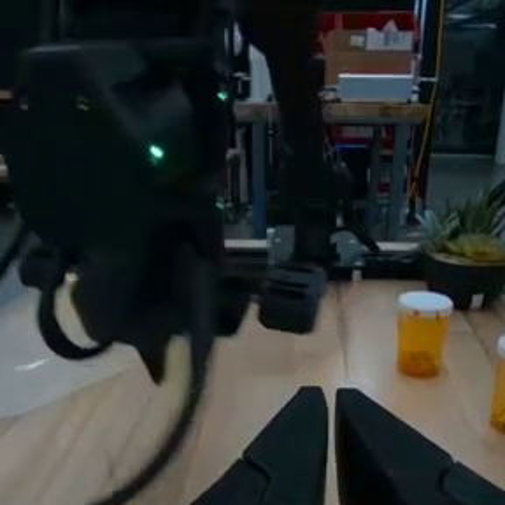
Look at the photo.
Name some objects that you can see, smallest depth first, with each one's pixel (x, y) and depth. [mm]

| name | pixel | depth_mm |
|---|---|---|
| orange pill bottle | [423, 316] | 483 |
| white box | [351, 86] | 2419 |
| cardboard box | [346, 51] | 3015 |

